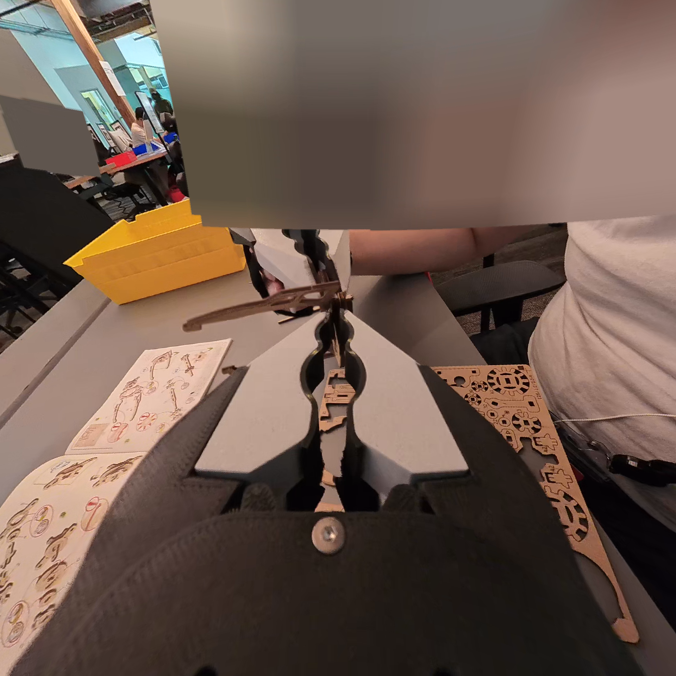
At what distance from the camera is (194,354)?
0.375 metres

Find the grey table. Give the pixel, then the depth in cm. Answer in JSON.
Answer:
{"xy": [91, 347], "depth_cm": 45.8}

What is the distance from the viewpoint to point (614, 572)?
0.148 meters

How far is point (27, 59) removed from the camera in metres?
4.513

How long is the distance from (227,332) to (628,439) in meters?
0.435

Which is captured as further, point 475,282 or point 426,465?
point 475,282

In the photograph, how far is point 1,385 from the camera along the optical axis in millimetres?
441

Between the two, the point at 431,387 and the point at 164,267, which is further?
the point at 164,267

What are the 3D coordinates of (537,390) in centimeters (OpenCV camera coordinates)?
(15.8, 4.2, 22.5)

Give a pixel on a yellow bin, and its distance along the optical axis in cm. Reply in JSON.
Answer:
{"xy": [157, 263], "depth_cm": 49.7}

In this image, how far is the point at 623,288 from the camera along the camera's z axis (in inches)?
8.61

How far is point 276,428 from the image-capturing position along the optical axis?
0.074m

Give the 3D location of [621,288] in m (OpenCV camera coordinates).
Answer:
(0.221, -0.039, 0.221)

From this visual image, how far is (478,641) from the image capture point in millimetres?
39

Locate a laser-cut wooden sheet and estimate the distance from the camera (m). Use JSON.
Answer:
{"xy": [512, 402], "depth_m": 0.223}

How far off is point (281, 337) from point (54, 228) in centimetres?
99.1

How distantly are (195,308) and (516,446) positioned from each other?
0.467 m

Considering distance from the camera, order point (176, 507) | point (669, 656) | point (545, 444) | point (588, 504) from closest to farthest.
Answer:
point (176, 507), point (669, 656), point (545, 444), point (588, 504)

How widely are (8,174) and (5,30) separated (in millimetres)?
6893

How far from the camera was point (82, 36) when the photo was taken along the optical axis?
4181mm
